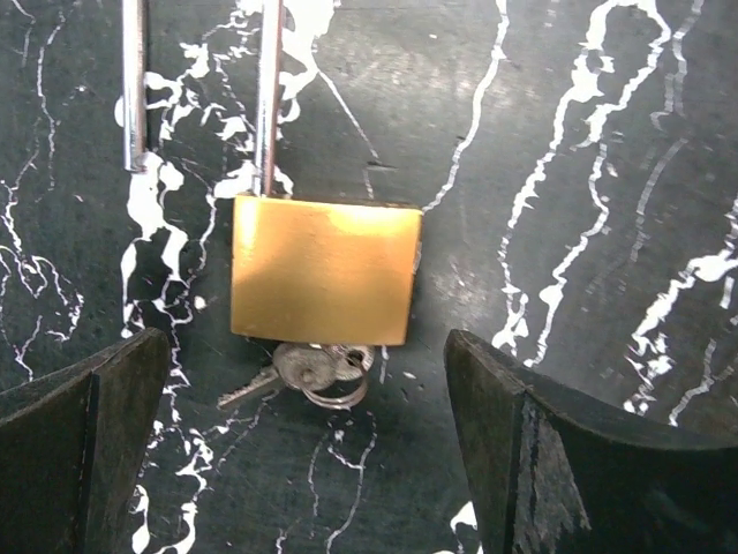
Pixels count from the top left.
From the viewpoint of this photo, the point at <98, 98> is 14.6 centimetres away.
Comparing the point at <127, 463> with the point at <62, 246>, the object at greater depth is the point at <62, 246>.
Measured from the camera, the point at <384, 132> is 15.8 centimetres away.
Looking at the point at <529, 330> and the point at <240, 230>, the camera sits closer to the point at <240, 230>.
